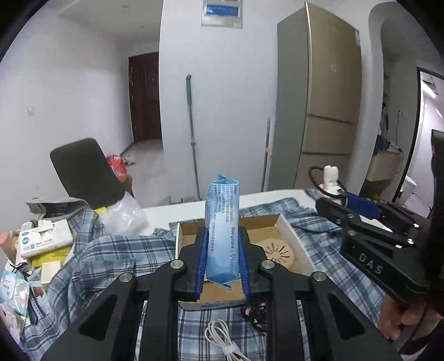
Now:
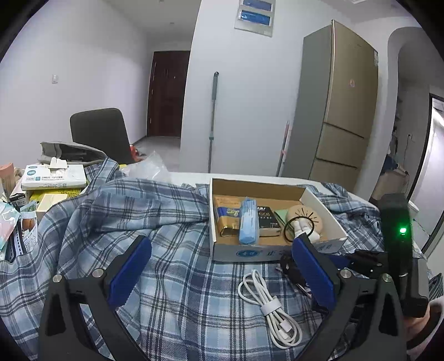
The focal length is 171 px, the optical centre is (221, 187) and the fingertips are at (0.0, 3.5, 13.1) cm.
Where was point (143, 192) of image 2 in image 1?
[118, 254]
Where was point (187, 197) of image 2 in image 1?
[158, 246]
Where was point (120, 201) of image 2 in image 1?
[101, 266]
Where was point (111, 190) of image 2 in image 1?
[91, 258]
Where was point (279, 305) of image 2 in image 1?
[236, 348]
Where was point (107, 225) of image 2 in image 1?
[97, 286]
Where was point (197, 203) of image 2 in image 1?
[169, 250]
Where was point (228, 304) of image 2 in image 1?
[197, 345]
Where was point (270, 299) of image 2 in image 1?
[230, 343]
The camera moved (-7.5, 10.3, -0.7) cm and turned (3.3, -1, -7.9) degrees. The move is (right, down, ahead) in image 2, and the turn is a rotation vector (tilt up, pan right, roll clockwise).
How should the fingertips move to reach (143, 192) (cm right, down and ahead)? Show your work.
In image 1: (118, 254)
Lens distortion: too large to triangulate
Estimated depth ≈ 26.2 cm
Right of the camera ≈ -13.1 cm
Down from the camera ≈ 0.9 cm
Offset = (right, down, depth) - fingertips = (-13.1, 0.9, 26.2) - (0.0, 3.5, 13.1) = (-13.1, -2.6, 13.1) cm
Would closing now pinch that exact spot? no
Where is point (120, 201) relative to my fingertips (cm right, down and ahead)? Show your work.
In image 1: (101, 266)
Lens distortion: too large to triangulate
Estimated depth ≈ 23.2 cm
Right of the camera ≈ -15.9 cm
Down from the camera ≈ 2.2 cm
Offset = (right, down, depth) - fingertips = (-15.9, 2.2, 23.2) - (0.0, 3.5, 13.1) = (-15.9, -1.3, 10.1) cm
Would closing now pinch that exact spot? no
